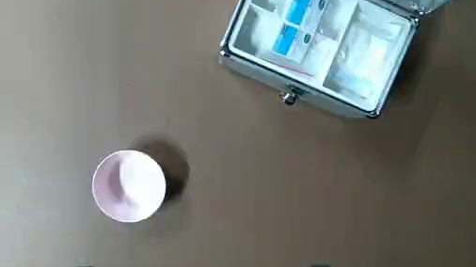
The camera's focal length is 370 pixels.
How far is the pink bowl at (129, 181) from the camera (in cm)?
61.0
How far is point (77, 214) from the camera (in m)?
0.637
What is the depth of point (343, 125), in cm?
64.0
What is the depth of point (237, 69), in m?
0.595
